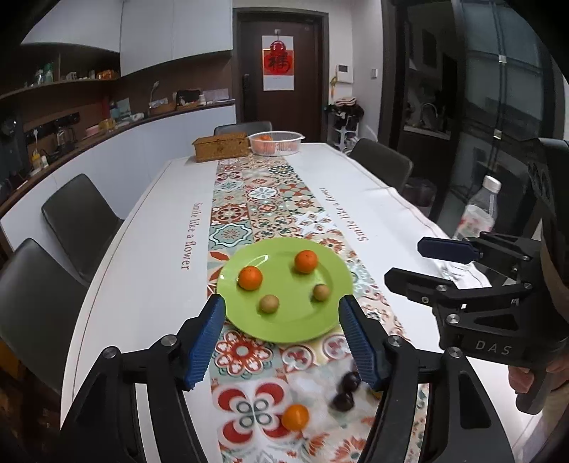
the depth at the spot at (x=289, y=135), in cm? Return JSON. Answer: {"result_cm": 104.0}
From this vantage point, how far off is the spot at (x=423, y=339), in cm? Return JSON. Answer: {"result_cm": 26.2}
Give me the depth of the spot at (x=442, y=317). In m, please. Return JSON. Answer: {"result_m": 0.084}
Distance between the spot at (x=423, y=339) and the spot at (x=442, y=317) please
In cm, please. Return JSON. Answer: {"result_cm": 25.3}
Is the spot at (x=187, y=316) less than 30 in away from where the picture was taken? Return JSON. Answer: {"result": true}
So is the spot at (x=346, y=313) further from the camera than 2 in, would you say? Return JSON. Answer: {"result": true}
